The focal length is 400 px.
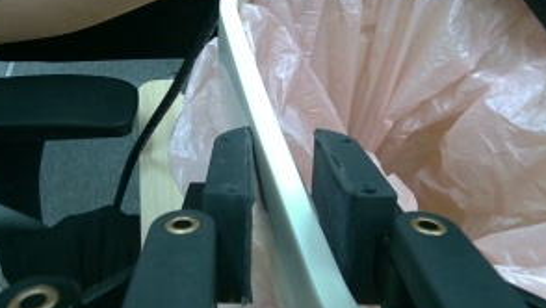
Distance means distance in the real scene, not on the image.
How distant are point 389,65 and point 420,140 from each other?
4.8cm

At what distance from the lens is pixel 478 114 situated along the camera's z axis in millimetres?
205

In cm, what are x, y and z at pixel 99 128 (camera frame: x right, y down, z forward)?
(-18.7, -2.7, 42.2)

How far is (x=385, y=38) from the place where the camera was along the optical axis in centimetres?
19.6

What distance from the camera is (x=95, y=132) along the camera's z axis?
16.73 inches

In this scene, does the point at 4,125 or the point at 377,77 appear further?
the point at 4,125

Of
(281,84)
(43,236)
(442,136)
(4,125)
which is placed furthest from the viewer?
(43,236)

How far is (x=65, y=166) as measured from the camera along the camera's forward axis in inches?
48.02

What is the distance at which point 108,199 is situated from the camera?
1.15 meters

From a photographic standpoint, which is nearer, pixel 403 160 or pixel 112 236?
pixel 403 160

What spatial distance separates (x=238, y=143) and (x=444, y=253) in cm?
4.9

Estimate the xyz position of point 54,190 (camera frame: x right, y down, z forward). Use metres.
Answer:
(-0.644, 0.107, 1.152)

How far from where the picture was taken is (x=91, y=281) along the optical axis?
0.44 meters

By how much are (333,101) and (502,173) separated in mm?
90

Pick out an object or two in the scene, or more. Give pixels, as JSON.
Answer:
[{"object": "ring", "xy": [264, 127]}]

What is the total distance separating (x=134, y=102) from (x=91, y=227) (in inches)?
6.48

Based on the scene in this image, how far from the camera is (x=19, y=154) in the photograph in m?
0.45

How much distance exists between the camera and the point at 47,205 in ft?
3.66
